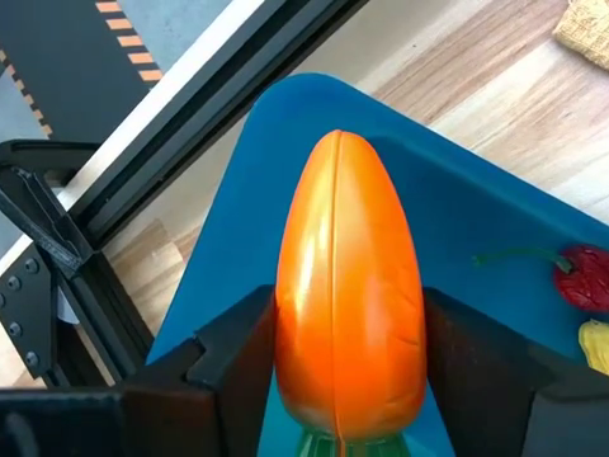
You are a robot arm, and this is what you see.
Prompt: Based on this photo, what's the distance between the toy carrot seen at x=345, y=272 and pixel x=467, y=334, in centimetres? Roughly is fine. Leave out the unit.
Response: 3

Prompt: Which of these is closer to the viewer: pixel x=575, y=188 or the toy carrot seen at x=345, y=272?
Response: toy carrot seen at x=345, y=272

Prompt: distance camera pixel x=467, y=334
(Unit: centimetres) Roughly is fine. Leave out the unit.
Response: 8

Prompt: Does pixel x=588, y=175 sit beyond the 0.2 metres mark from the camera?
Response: no

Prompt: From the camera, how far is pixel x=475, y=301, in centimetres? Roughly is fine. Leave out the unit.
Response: 16

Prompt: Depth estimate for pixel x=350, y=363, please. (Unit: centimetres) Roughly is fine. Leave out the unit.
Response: 9

